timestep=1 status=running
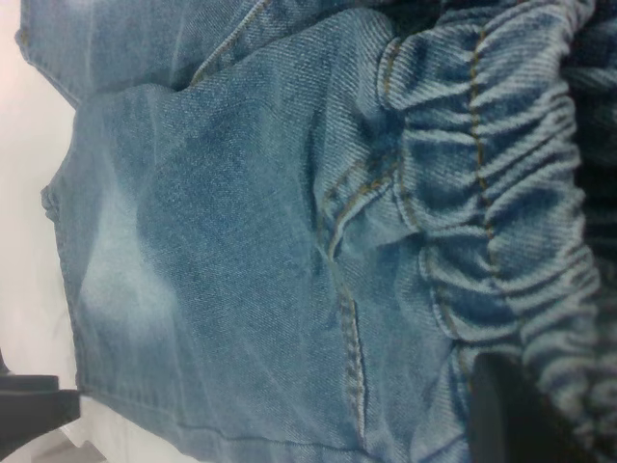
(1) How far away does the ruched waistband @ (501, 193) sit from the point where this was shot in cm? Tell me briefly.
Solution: From the lens, the ruched waistband @ (501, 193) is about 13.6 cm away.
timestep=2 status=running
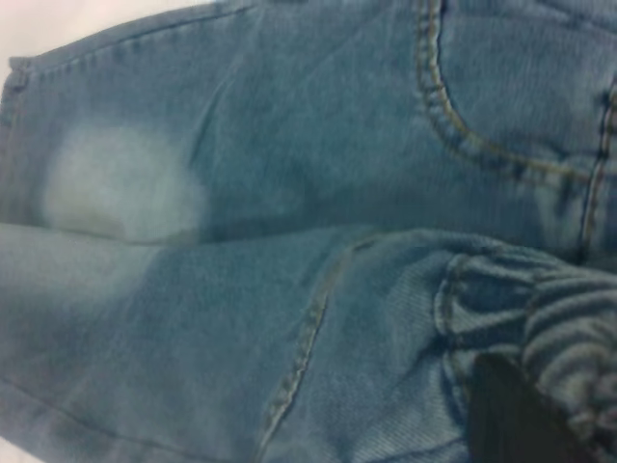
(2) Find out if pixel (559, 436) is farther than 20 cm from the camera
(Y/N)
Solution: N.
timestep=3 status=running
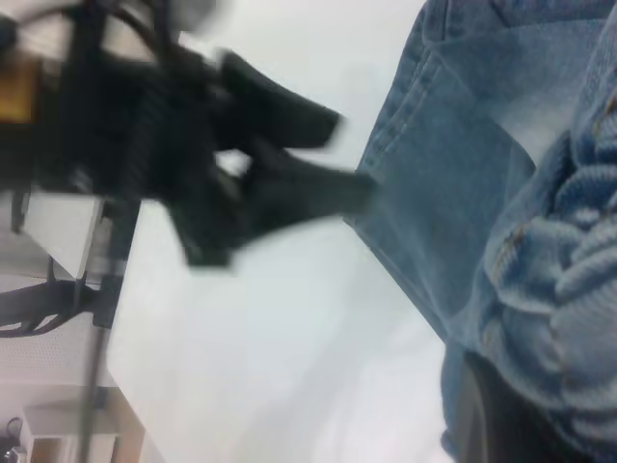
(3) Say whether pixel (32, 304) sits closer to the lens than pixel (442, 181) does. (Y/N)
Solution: N.
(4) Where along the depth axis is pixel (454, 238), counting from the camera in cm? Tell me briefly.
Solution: The estimated depth of pixel (454, 238) from the camera is 37.7 cm.
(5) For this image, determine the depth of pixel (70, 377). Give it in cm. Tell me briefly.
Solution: In this image, the depth of pixel (70, 377) is roughly 317.0 cm.
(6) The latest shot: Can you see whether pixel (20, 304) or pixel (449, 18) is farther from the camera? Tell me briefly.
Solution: Of pixel (20, 304) and pixel (449, 18), the one farther from the camera is pixel (20, 304).
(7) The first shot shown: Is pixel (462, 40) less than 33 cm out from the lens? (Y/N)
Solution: Y.
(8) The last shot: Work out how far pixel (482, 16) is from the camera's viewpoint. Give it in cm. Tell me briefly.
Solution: The range from the camera to pixel (482, 16) is 38.1 cm.
